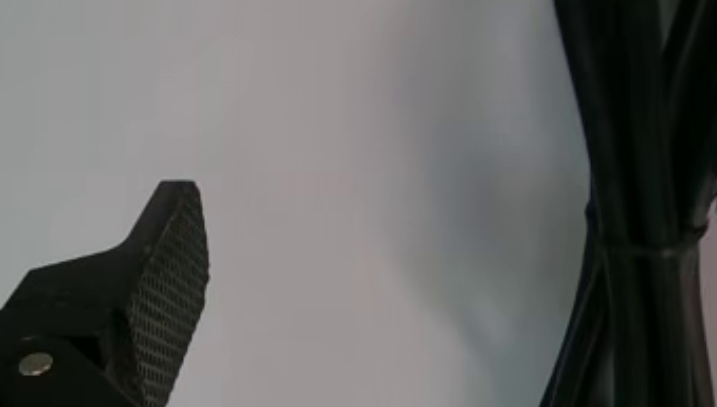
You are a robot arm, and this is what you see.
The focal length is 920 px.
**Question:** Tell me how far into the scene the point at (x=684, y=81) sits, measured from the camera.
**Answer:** Looks like 6.6 in.

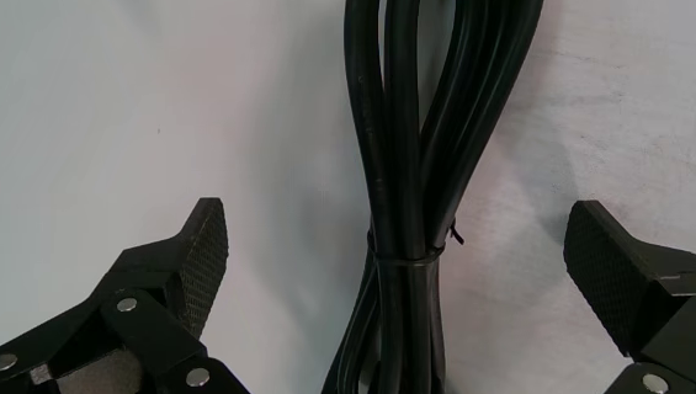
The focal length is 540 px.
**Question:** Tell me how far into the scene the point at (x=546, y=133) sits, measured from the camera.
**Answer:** Looks like 6.2 in.

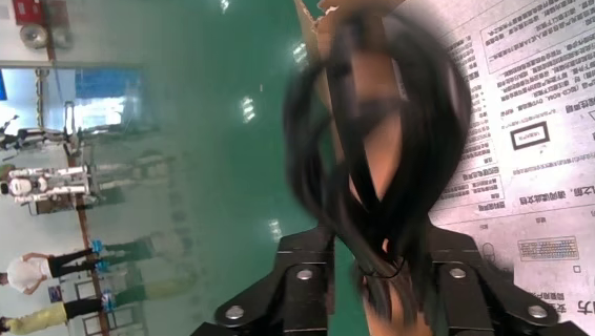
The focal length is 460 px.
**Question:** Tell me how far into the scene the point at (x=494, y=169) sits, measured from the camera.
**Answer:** Looks like 9.5 in.

